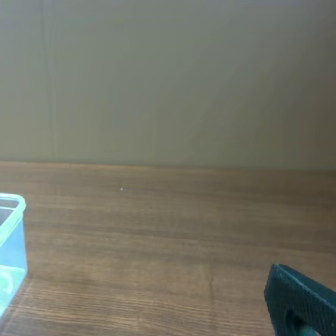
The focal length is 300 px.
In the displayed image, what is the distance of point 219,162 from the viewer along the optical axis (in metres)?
0.648

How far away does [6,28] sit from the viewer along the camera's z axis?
1.684 ft

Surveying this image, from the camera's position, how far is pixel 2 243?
0.240 meters

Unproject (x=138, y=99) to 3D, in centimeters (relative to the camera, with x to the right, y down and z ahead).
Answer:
(-5.8, -13.3, 58.3)

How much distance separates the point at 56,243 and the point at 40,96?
1.044ft

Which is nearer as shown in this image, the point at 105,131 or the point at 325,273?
the point at 325,273

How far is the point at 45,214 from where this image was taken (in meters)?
0.454

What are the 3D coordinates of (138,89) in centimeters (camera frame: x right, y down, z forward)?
(-5.7, -15.0, 57.5)

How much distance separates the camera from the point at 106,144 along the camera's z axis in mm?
620

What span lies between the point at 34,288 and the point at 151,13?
1.522 feet

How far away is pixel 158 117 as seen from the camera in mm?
601

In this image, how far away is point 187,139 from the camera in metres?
0.623

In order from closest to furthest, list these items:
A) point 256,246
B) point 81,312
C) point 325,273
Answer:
point 81,312, point 325,273, point 256,246

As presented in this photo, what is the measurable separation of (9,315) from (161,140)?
421 mm

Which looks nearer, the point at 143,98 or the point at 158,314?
the point at 158,314

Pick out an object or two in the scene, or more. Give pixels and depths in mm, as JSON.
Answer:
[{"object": "plain beige wall", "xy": [123, 75], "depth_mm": 562}]

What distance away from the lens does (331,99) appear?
1.978 ft

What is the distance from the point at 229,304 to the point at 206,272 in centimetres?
4.9
